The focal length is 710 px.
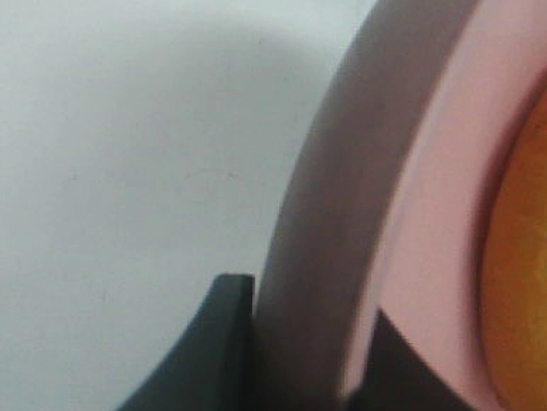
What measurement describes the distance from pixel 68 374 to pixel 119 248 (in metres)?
0.05

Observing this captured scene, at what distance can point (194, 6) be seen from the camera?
0.27 metres

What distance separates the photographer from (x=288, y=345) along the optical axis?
0.09 m

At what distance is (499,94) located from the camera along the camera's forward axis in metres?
0.15

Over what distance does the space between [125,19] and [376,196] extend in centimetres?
19.8

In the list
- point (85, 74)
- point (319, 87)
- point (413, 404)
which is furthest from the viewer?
point (319, 87)

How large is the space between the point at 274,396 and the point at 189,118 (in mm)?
206

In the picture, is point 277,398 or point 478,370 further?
point 478,370

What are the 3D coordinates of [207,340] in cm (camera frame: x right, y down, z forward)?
(-0.9, 1.7, 9.4)

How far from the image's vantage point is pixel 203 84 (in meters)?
0.28

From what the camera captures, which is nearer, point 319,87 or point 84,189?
point 84,189

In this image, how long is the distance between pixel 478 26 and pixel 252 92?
227 millimetres

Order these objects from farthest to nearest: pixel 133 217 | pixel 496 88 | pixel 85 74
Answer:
pixel 133 217, pixel 85 74, pixel 496 88

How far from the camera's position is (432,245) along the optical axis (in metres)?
0.15

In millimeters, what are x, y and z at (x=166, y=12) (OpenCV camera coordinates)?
(-40, -73, 262)

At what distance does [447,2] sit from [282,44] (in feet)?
0.75

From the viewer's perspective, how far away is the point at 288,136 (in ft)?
1.06

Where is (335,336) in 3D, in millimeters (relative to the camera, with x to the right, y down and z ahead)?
(7, 15, 82)

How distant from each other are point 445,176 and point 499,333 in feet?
0.13

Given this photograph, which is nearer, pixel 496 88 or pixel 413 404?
pixel 413 404

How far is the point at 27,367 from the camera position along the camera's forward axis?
0.859 ft

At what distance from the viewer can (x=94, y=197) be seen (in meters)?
0.26

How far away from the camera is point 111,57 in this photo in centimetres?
25.2
